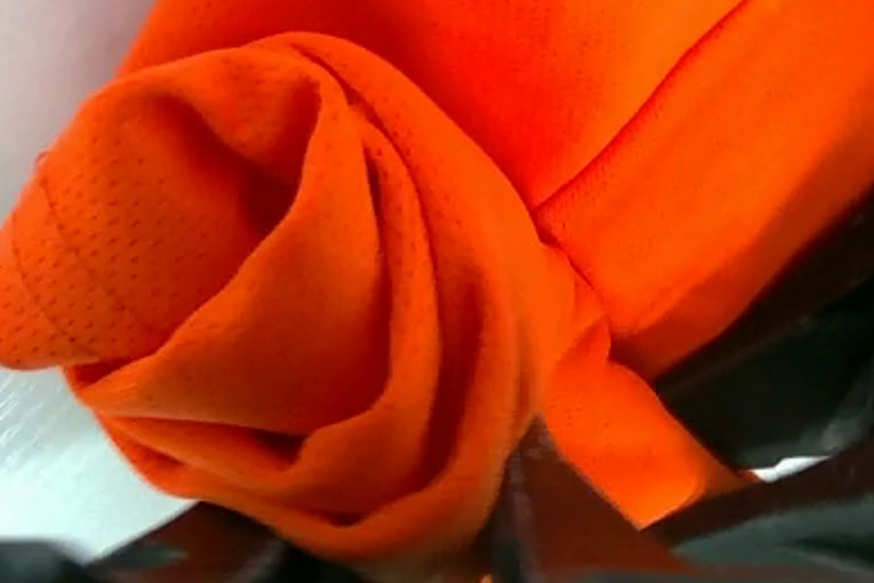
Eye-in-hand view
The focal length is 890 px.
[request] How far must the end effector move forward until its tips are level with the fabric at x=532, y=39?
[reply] 23 mm
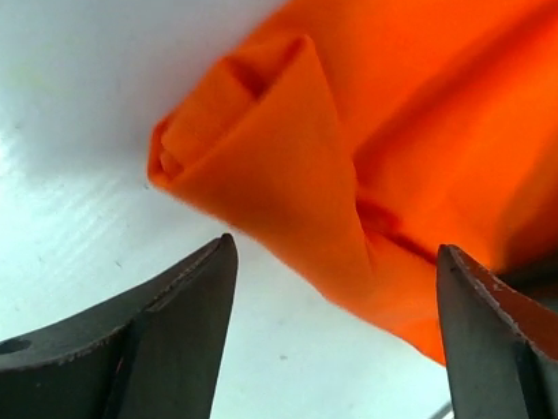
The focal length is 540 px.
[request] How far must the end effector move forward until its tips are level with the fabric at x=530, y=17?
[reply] 103 mm
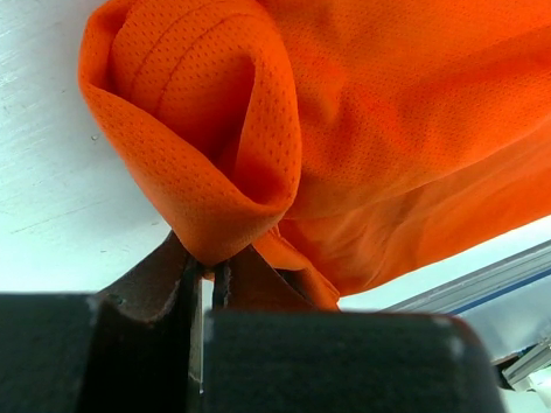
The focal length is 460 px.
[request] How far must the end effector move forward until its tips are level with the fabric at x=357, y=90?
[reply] 18 mm
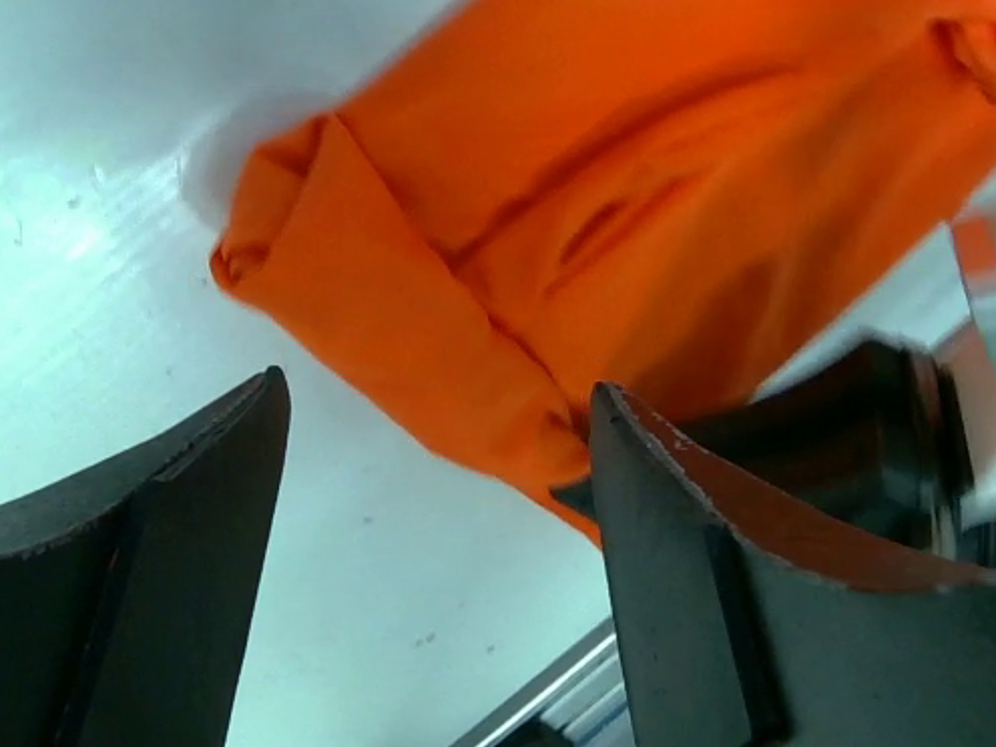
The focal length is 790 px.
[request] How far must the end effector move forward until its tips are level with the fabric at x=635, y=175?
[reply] 113 mm
